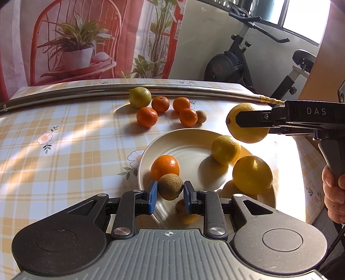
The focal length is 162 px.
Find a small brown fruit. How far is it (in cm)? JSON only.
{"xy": [171, 186], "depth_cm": 13.6}
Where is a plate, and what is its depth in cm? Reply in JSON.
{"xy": [189, 140], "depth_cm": 26.2}
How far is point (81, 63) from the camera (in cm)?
52.6
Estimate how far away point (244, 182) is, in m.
0.192
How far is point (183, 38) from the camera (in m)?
1.230
